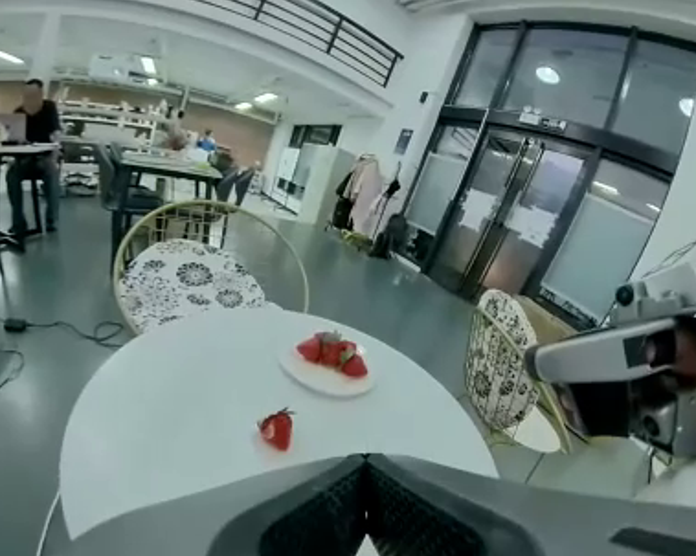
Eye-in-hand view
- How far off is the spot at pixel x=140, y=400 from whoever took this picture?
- about 22.8 cm
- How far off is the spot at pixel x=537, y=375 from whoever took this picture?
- about 15.7 cm
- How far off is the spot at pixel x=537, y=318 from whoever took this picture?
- about 248.8 cm
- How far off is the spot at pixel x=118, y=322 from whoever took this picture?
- about 124.9 cm
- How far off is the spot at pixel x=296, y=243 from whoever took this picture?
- about 389.4 cm
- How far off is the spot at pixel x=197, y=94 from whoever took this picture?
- about 479.1 cm
